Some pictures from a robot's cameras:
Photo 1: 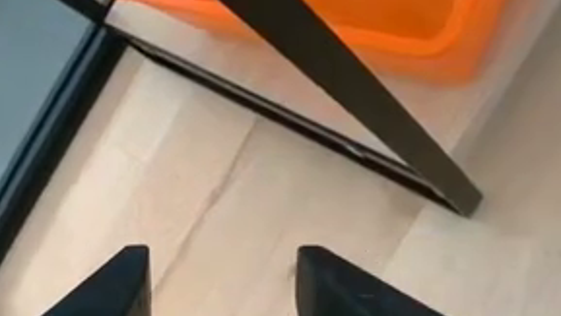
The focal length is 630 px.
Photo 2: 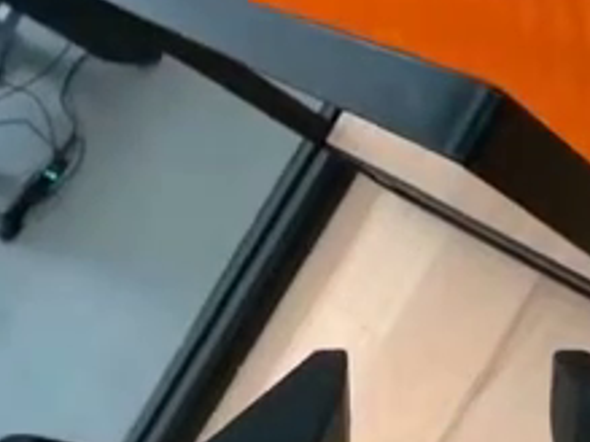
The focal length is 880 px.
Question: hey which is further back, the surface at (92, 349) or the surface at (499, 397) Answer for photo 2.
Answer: the surface at (92, 349)

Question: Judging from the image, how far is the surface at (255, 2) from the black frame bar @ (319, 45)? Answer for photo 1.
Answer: 24 mm

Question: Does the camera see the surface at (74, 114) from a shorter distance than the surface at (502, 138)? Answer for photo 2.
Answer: no

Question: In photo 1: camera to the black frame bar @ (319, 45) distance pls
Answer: 139 mm

